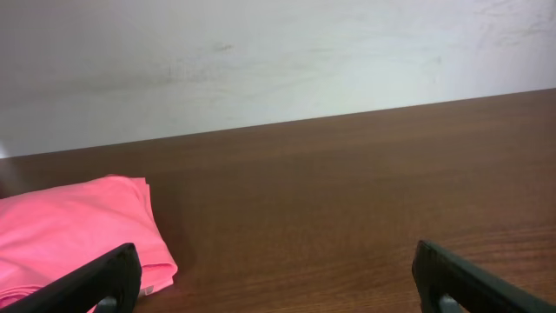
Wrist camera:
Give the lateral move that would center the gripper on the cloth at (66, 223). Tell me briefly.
Just about 20.8cm to the left.
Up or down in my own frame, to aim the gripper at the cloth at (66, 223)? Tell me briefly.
Shift down.
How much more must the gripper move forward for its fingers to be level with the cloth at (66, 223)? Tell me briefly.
14.6cm from the fingertips.
